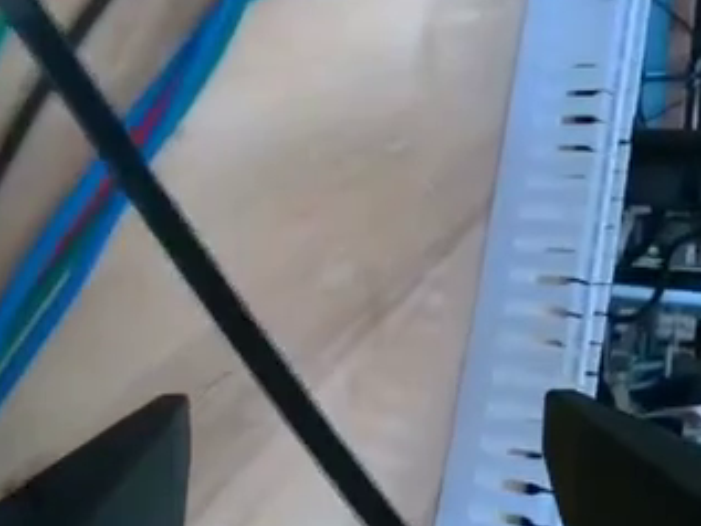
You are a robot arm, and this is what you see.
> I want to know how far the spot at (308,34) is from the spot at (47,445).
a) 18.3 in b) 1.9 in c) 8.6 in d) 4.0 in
d
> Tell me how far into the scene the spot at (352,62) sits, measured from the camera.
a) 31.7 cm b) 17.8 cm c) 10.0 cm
b
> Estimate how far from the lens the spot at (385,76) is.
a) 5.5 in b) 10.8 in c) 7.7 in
c
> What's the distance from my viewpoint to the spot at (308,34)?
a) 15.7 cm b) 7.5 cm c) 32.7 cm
a
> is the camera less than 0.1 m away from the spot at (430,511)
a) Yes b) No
b
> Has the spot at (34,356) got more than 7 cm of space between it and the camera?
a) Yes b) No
a
